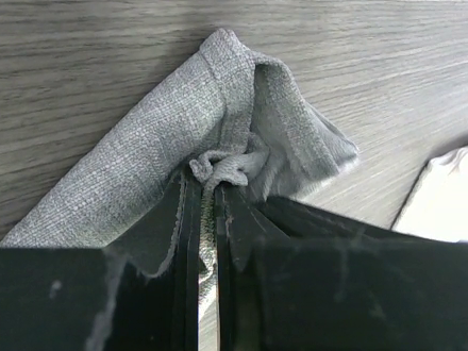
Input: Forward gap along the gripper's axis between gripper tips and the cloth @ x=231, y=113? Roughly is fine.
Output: 1 centimeter
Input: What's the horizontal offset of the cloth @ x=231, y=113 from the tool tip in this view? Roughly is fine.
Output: 1 centimeter to the right
